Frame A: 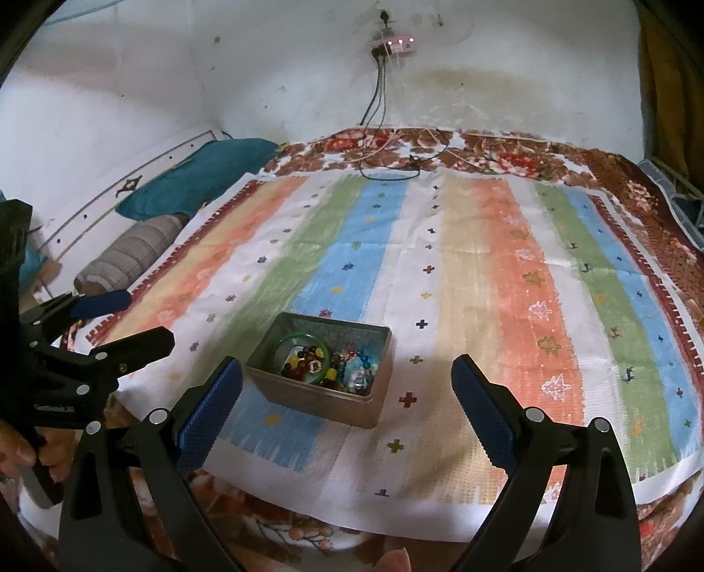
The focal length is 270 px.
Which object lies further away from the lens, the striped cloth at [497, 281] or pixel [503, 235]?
Pixel [503, 235].

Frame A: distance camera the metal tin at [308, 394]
24.9cm.

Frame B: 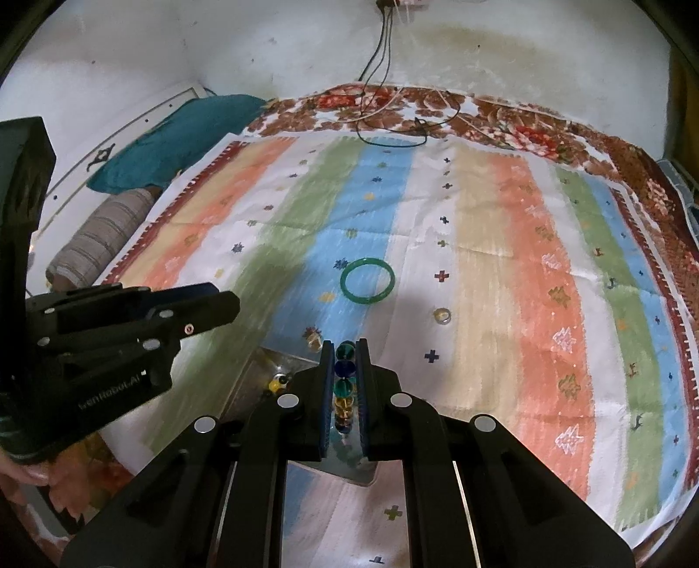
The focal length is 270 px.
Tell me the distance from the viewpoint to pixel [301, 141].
67.8cm.

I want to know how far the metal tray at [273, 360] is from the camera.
25.9cm.

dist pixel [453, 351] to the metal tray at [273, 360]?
19.5cm.

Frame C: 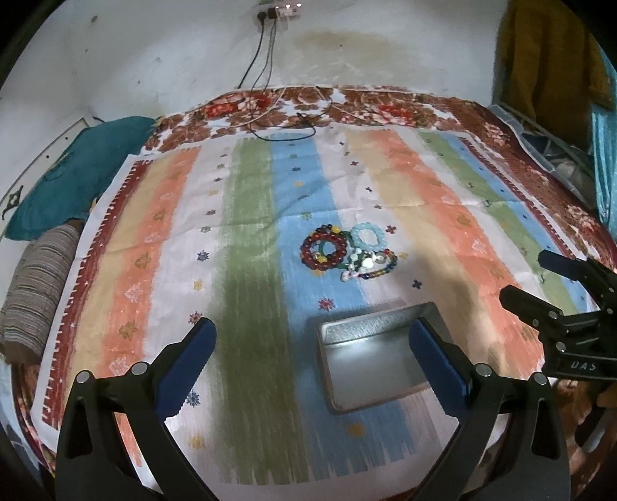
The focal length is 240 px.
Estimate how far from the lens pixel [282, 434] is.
20.5cm.

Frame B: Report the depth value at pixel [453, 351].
28.1cm.

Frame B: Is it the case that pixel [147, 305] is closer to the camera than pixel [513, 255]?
Yes.

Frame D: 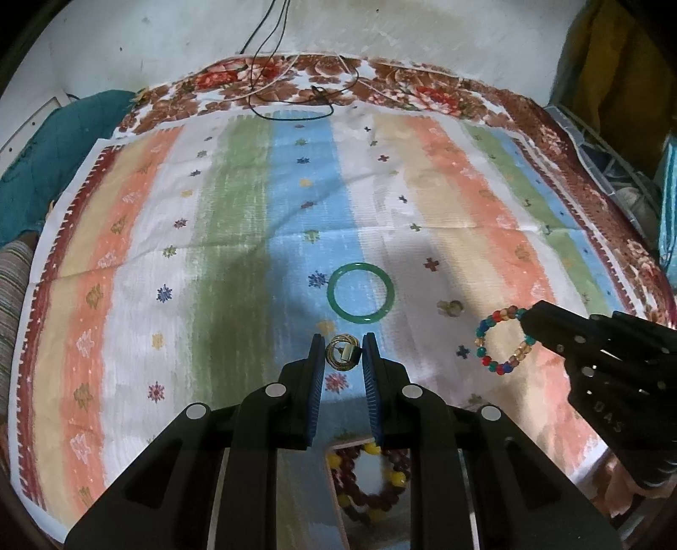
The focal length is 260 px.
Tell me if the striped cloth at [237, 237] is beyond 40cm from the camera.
No.

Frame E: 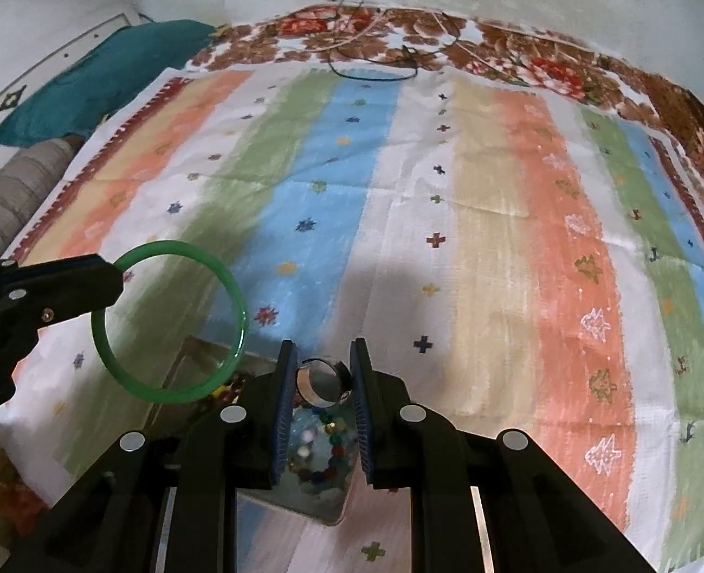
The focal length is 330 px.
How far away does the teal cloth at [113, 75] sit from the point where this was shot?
54.8cm.

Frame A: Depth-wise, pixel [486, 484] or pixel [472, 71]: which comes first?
Pixel [486, 484].

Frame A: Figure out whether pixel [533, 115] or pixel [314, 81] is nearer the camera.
Pixel [533, 115].

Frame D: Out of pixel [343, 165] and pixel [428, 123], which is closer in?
Pixel [343, 165].

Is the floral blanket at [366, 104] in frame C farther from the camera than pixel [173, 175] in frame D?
Yes.

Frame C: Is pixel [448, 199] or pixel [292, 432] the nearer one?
Pixel [292, 432].

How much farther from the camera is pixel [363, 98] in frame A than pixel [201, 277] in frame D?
63.6cm.

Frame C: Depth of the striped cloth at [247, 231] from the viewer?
40.7cm.

